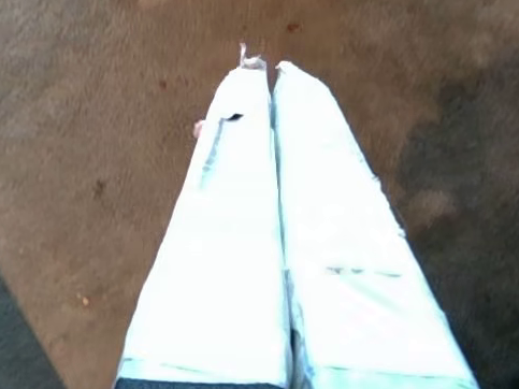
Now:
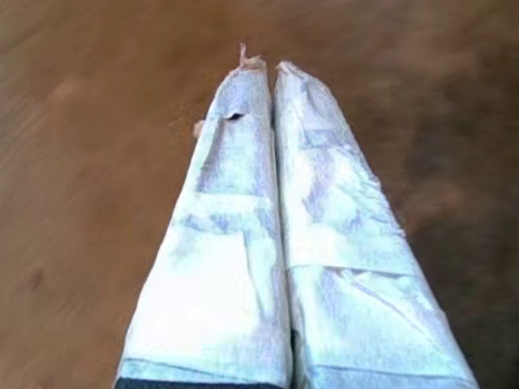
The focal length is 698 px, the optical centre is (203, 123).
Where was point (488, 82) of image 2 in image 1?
out of view
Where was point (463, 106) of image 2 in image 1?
out of view
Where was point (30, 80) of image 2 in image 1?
out of view
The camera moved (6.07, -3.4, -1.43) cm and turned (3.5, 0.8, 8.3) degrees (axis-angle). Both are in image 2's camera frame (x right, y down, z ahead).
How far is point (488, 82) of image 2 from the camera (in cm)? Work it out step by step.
In image 1: out of view, so can't triangulate
Depth ≈ 62.5 cm
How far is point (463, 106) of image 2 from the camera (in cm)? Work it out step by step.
In image 1: out of view, so can't triangulate
Depth ≈ 62.3 cm
